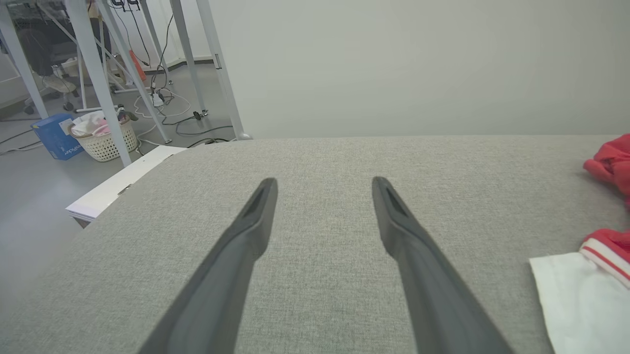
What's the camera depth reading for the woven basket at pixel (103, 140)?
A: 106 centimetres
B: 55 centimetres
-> A
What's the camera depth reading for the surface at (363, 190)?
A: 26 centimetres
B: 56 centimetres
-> A
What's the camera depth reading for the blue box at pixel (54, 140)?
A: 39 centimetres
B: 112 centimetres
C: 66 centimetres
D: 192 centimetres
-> B
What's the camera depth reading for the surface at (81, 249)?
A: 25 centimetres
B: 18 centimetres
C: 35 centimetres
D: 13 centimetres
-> A
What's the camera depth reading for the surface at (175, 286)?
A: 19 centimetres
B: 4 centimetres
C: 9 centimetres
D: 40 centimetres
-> A
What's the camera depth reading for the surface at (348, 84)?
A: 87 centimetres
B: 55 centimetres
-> B
